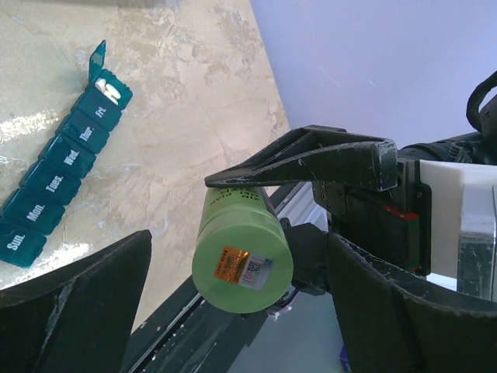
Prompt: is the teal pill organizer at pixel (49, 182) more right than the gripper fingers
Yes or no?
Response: No

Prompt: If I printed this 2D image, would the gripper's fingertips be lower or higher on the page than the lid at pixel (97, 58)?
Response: Lower.

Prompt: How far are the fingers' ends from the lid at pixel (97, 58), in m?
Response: roughly 0.237 metres

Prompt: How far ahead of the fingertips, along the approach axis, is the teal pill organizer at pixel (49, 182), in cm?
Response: Roughly 9.8 centimetres.

